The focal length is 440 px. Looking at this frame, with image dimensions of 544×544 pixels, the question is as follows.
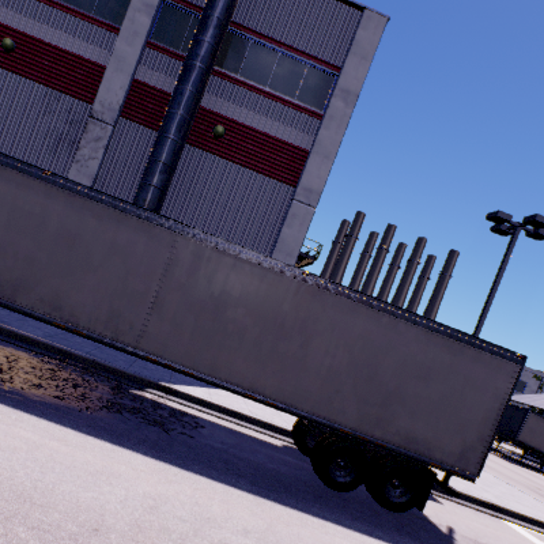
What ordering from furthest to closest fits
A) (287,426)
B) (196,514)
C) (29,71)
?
(29,71)
(287,426)
(196,514)

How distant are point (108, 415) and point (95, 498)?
3340 millimetres

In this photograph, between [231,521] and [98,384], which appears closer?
[231,521]

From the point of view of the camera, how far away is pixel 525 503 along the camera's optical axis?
50.3 ft

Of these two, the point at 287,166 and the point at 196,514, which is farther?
the point at 287,166

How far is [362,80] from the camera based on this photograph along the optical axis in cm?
1800

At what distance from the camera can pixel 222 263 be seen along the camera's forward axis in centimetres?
883

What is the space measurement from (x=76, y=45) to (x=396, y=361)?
15569 mm

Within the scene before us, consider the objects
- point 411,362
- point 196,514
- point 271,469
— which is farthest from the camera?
point 411,362

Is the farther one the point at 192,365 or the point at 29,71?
the point at 29,71

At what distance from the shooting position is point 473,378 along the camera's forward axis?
31.0 feet

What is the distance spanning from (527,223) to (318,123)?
8.72 meters

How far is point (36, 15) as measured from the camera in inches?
632

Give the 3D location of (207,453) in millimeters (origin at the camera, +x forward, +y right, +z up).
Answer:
(7841, -1239, -3493)

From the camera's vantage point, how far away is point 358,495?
29.8ft

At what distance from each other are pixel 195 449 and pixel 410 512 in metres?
5.14

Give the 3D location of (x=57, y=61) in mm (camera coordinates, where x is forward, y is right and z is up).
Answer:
(16051, -7838, 7496)

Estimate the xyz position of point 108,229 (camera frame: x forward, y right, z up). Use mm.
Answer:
(8526, -3299, 820)

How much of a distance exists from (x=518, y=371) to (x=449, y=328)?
1.72 metres

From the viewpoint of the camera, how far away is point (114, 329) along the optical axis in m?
8.34

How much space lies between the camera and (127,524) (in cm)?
430

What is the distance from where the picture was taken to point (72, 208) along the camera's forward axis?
27.7ft

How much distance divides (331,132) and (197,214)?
584 centimetres
